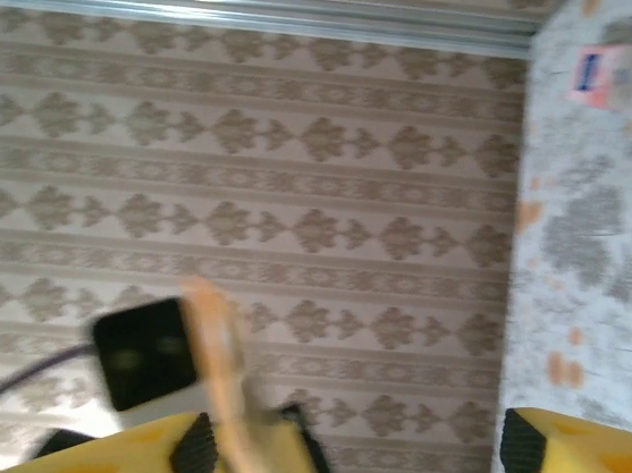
Getting the TCP in line with the pink-and-white packet located at column 600, row 75 takes 23 cm right and 6 cm up.
The forward offset of the pink-and-white packet located at column 600, row 75 from the gripper's fingertips along the approach axis is 36 cm.
